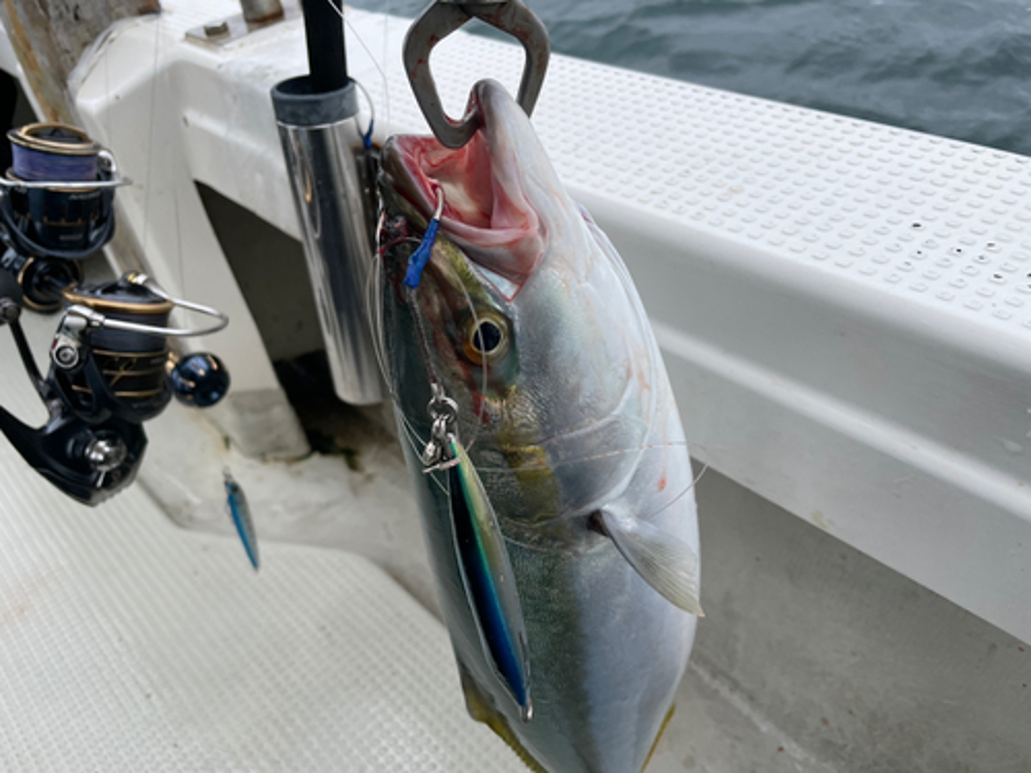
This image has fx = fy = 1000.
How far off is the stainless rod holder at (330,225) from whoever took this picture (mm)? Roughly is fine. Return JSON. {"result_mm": 734}
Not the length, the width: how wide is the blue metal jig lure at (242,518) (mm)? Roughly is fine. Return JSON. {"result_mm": 16}
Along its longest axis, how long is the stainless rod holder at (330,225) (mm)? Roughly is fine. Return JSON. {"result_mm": 239}
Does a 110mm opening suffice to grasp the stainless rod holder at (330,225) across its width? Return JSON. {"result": true}
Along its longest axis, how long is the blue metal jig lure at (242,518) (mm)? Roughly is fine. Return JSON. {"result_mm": 92}
